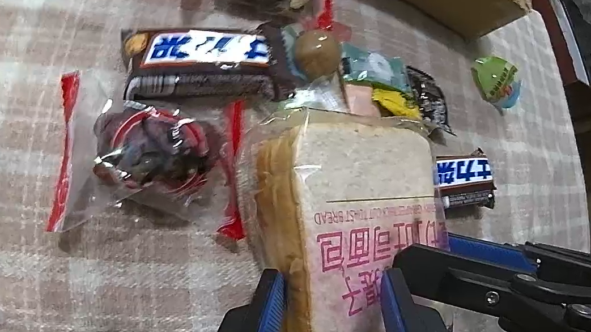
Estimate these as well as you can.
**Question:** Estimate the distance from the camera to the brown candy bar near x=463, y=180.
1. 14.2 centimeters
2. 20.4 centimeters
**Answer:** 2.

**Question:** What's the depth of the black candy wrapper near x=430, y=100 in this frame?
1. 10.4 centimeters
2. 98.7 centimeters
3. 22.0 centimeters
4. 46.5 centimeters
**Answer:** 3.

